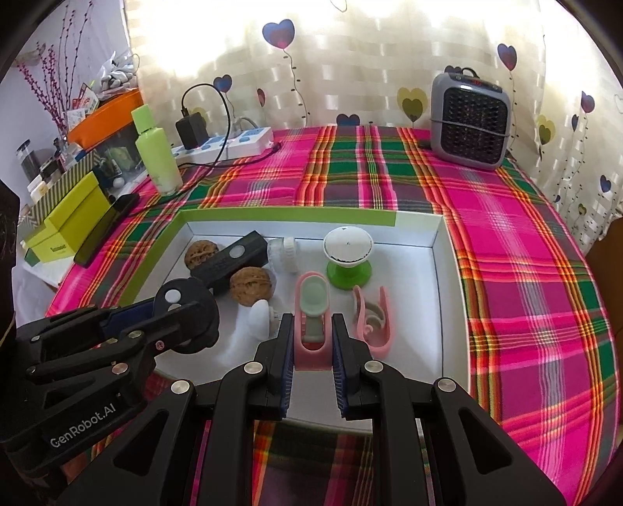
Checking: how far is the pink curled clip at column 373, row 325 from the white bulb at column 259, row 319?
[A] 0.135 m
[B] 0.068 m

[B]

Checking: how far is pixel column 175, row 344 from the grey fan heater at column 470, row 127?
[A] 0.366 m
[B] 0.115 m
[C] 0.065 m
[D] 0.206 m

[A]

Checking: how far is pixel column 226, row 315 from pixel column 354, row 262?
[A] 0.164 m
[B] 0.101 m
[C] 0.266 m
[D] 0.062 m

[B]

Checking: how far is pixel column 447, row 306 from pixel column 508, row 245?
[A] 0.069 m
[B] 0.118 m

[B]

